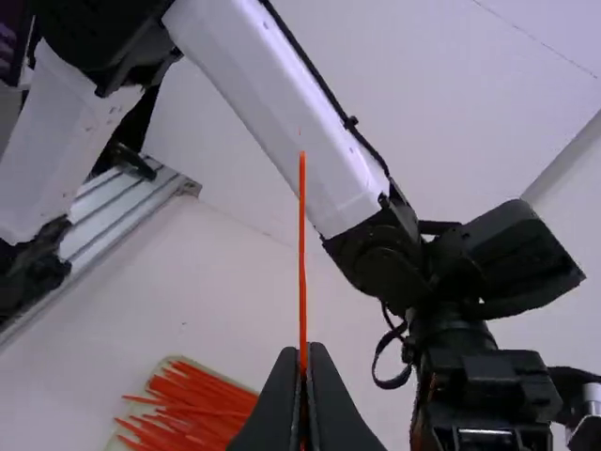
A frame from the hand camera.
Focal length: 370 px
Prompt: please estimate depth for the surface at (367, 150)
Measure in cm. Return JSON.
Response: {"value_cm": 26.8}

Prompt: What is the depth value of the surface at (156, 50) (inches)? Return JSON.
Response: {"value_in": 10.2}

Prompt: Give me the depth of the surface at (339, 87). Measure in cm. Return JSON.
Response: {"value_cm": 72.1}

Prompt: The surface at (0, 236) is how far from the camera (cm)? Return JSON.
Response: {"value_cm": 33.2}

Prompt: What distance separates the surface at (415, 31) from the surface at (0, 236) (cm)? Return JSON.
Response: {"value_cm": 68.4}

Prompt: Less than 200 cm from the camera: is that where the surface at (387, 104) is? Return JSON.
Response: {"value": true}

